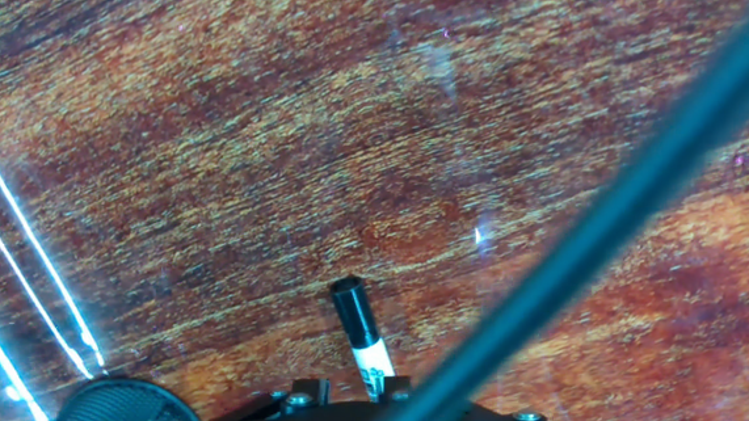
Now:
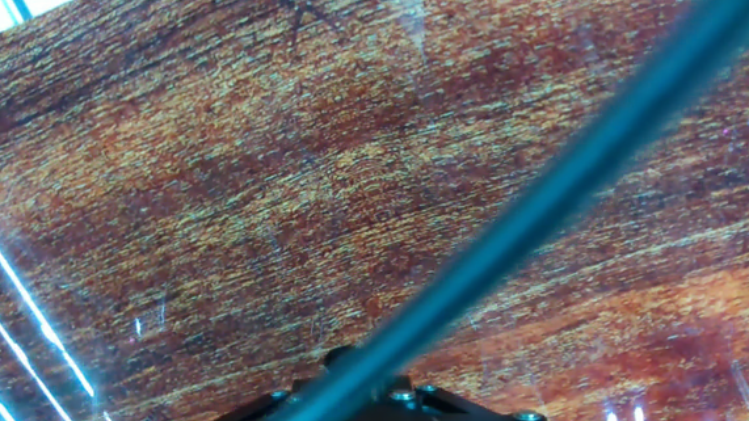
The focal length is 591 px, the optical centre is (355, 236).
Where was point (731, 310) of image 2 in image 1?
[734, 238]
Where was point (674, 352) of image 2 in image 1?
[678, 284]
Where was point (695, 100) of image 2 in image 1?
[684, 14]
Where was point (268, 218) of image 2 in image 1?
[264, 142]
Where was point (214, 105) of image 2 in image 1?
[212, 25]
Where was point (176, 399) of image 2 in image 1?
[176, 335]
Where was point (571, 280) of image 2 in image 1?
[567, 205]
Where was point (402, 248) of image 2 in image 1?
[396, 173]
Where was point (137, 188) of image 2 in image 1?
[138, 111]
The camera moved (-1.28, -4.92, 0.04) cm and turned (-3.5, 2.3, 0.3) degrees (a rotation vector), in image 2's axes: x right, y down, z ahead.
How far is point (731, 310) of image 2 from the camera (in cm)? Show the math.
Match in image 1: (734, 238)
Lens distortion: small
Without the rotation = (734, 238) rotated by (3.5, -2.3, -0.3) degrees = (702, 200)
Parallax in y = 200 − 310 = -110 px
Pixels from centre = 200 − 236 = -36 px
Depth = (focal length × move down − pixels from centre × move ahead) / parallax = (591 × (-4.92) − (-36) × 0.04) / (-110) = (-2907.72 − (-1.44)) / (-110) = -2906.28 / (-110) = 26.4 cm
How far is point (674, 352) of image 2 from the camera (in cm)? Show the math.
Match in image 1: (678, 284)
Lens distortion: small
Without the rotation = (678, 284) rotated by (3.5, -2.3, -0.3) degrees = (647, 246)
Parallax in y = 246 − 352 = -106 px
Pixels from centre = 246 − 236 = 10 px
Depth = (focal length × move down − pixels from centre × move ahead) / parallax = (591 × (-4.92) − 10 × 0.04) / (-106) = (-2907.72 − 0.4) / (-106) = -2908.12 / (-106) = 27.4 cm
